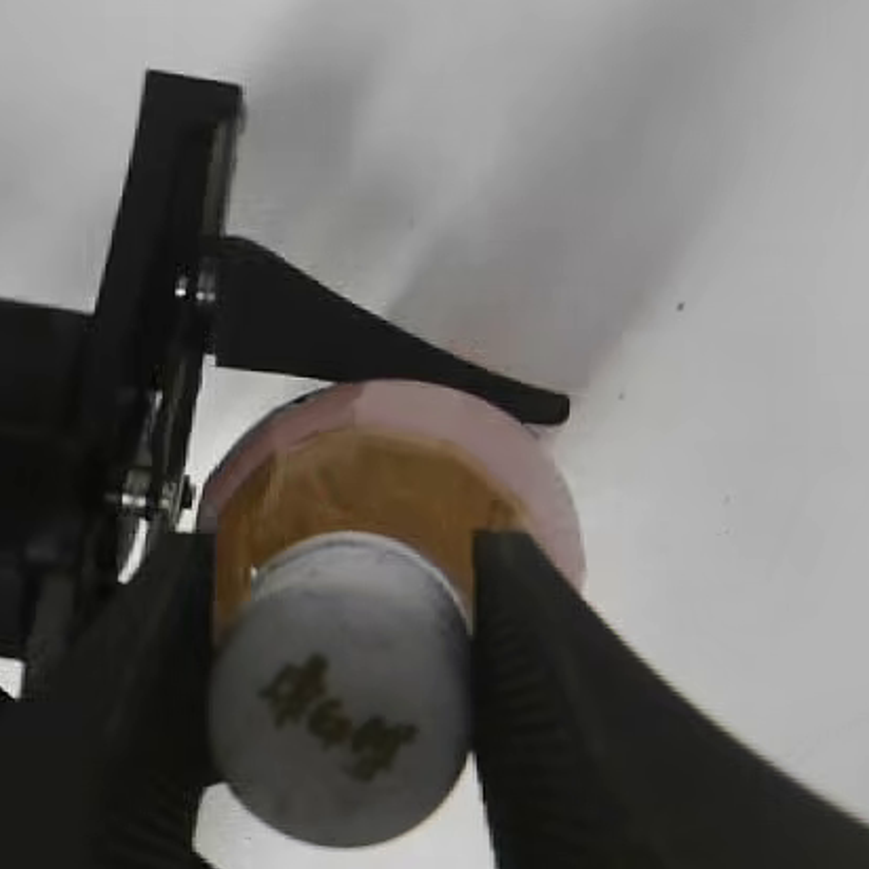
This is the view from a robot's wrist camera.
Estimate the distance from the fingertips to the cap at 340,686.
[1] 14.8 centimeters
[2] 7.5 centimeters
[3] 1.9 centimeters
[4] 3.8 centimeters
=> [3]
